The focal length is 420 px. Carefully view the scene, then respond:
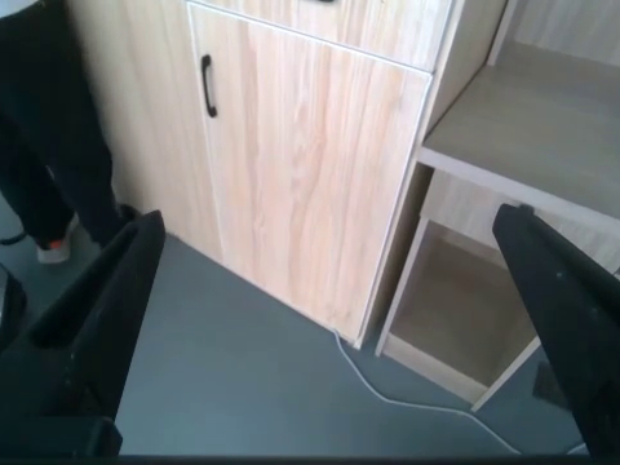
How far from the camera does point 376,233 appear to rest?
2.418 feet

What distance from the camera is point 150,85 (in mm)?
807

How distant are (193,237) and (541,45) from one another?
2.816 ft

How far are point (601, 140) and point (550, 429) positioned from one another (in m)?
0.67

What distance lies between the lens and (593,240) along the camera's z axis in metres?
0.56

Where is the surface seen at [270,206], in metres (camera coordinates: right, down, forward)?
(-0.076, -0.052, 0.835)

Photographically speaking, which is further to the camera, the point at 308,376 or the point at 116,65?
the point at 308,376

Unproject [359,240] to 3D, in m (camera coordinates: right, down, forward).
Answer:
(0.092, 0.015, 0.771)

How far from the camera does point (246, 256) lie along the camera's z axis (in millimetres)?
1002

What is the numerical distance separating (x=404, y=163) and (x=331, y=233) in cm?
22.1

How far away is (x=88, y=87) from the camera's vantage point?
882 millimetres

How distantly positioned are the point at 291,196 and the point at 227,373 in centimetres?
46.0

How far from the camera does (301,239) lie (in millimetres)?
853

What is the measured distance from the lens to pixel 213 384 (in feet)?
3.12

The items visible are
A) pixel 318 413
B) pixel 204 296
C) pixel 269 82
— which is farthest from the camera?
pixel 204 296

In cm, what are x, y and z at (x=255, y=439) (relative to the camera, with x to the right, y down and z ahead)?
(-11.6, 44.3, 88.9)

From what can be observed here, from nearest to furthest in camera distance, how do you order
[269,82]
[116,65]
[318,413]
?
[269,82] < [116,65] < [318,413]

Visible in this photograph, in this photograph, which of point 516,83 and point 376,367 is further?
point 376,367

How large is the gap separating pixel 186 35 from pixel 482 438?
998mm

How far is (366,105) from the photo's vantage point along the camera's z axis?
0.60 meters

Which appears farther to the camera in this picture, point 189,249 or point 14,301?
point 189,249

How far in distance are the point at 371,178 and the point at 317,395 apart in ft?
1.78

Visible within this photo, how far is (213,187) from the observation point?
0.90 meters
